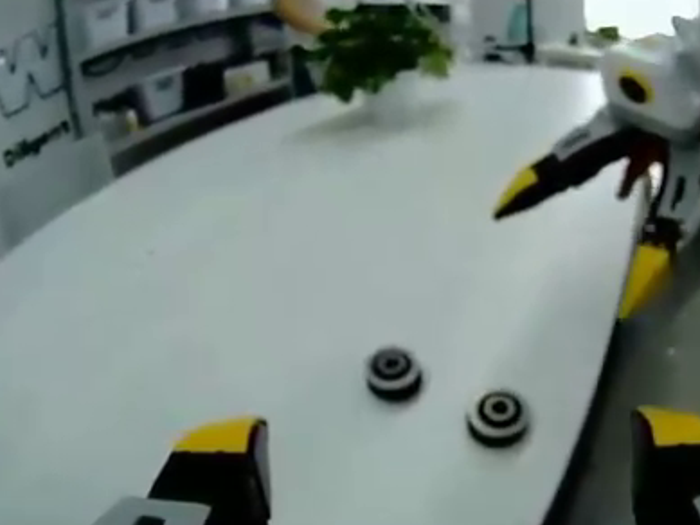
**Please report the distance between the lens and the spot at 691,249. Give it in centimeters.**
That's 21.5cm.

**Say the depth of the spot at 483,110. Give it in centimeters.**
Somewhere near 89.9cm.

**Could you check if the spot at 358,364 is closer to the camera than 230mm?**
No

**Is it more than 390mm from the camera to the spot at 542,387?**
No

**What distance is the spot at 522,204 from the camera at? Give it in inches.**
Somewhere near 10.4in.

